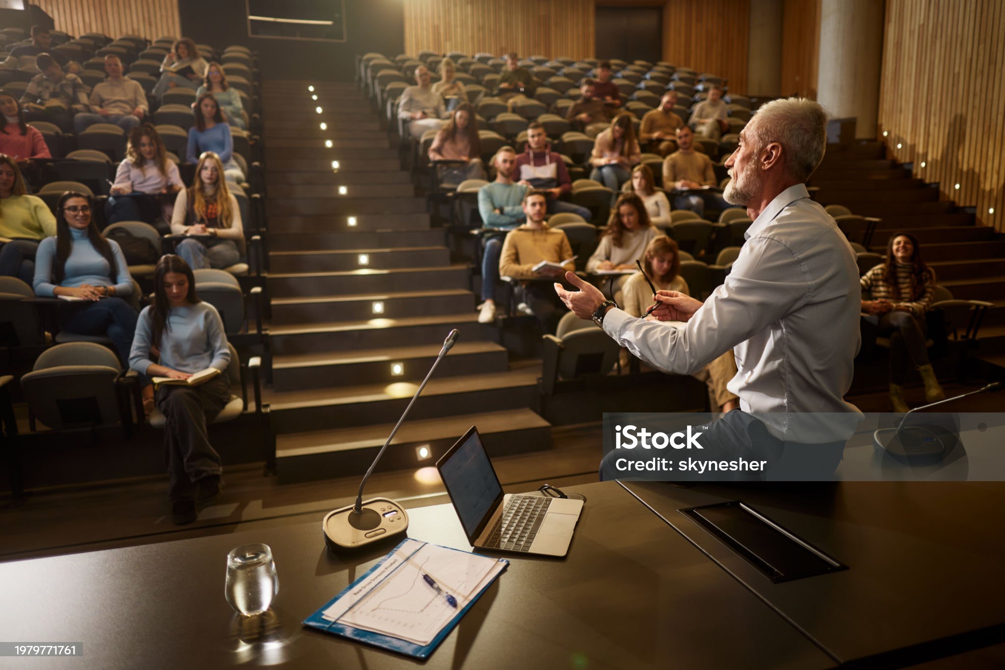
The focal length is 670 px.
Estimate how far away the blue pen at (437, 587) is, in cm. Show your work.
Opposite edges: (422, 572), (457, 606)
Actual size across the line of sight ≈ 7.5 cm
Apparent size = √((457 − 422)² + (606 − 572)²) = 49 px
Distance = focal length × actual size / apparent size = 670 × 7.5 / 49 = 102.6 cm
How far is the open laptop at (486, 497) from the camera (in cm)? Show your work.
Opposite edges: (437, 463), (568, 547)
Actual size across the line of sight ≈ 28.1 cm
Apparent size = √((568 − 437)² + (547 − 463)²) = 156 px
Distance = focal length × actual size / apparent size = 670 × 28.1 / 156 = 120.7 cm
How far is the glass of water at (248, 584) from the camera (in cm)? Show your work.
Opposite edges: (251, 543), (251, 616)
Actual size across the line of sight ≈ 10.5 cm
Apparent size = 616 − 543 = 73 px
Distance = focal length × actual size / apparent size = 670 × 10.5 / 73 = 96.4 cm
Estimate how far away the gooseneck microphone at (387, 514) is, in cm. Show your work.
Opposite edges: (458, 335), (324, 535)
Actual size across the line of sight ≈ 42.6 cm
Apparent size = √((458 − 324)² + (535 − 335)²) = 241 px
Distance = focal length × actual size / apparent size = 670 × 42.6 / 241 = 118.4 cm
